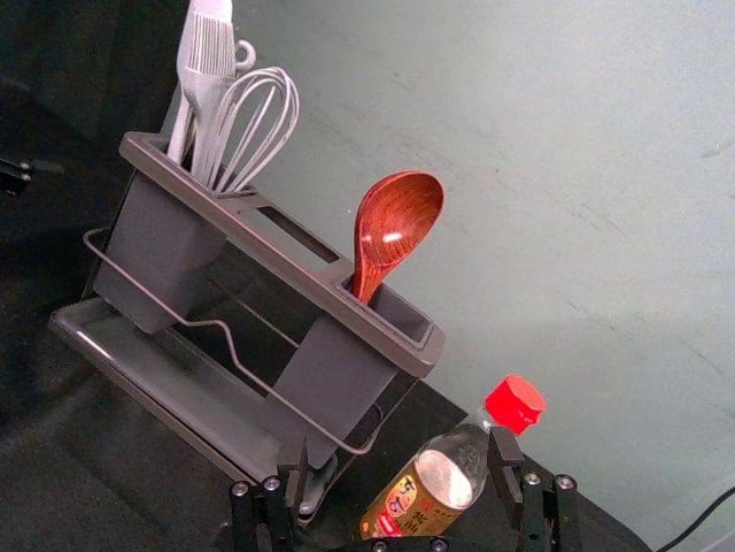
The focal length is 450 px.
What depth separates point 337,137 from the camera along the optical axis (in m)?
0.815

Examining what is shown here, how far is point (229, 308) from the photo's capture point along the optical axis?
466mm

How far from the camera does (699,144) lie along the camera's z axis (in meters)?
0.677

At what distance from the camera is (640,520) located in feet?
2.836

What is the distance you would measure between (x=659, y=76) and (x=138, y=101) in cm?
86.4

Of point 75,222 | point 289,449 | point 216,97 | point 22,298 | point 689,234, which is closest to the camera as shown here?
point 289,449

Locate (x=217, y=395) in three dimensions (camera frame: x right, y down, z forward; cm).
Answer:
(-11.5, 9.1, 34.7)

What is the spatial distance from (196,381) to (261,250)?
0.145 metres

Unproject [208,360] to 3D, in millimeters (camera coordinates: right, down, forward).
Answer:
(-130, 68, 371)

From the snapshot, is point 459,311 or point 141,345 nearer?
point 141,345

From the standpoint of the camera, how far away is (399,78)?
0.761 metres

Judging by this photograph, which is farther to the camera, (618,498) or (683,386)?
(618,498)

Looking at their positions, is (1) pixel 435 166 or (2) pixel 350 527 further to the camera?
(1) pixel 435 166

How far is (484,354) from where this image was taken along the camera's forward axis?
0.858 meters

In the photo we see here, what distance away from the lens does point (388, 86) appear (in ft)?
2.523

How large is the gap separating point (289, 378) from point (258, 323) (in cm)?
19.7

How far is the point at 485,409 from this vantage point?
0.277 m

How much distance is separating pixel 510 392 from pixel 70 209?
0.455 meters

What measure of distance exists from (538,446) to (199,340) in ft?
2.394

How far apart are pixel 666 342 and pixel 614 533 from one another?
15.02 inches

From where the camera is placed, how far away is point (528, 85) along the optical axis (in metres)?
0.715

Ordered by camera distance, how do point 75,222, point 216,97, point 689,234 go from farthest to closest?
point 689,234
point 75,222
point 216,97

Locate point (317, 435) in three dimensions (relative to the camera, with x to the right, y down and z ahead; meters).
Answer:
(-0.032, 0.102, 0.292)
